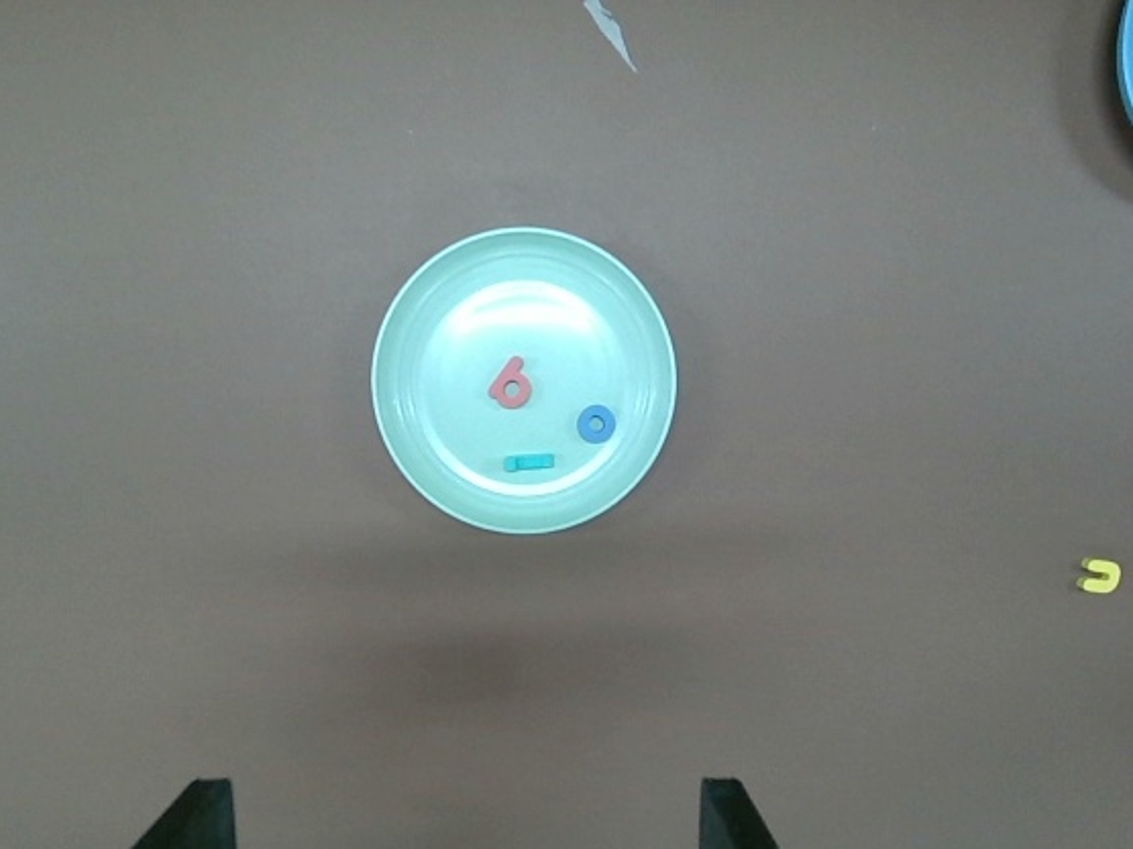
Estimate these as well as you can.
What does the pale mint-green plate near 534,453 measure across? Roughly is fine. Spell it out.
Twenty centimetres.
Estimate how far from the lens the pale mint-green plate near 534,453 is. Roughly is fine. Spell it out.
Fifty-four centimetres.
